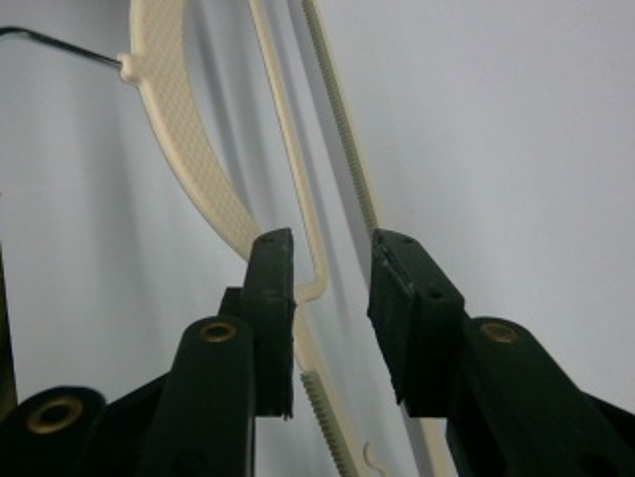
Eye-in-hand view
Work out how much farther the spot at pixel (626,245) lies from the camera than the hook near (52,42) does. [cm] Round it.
4
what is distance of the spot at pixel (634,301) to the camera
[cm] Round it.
24
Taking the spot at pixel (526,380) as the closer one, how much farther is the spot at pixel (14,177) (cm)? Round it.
14
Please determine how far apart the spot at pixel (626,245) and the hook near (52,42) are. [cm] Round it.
33
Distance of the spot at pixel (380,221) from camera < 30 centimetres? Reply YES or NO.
YES
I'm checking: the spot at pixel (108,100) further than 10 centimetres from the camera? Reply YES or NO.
YES
